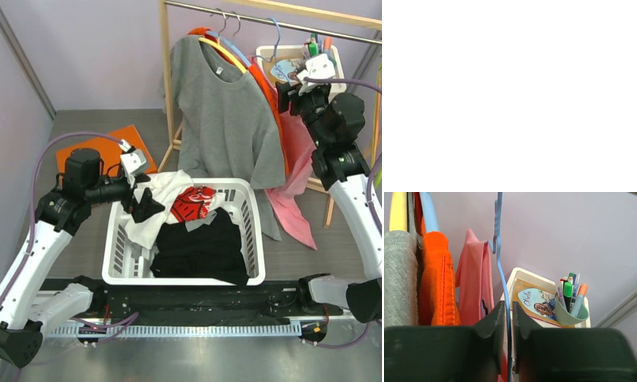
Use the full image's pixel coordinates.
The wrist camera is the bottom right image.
### Say whether the arm needs to shift left or right to align with the pen cup seen at (569,311).
right

### If the hand keeps moving straight where it points, how far until the fingertips are level with the pen cup seen at (569,311), in mm?
135

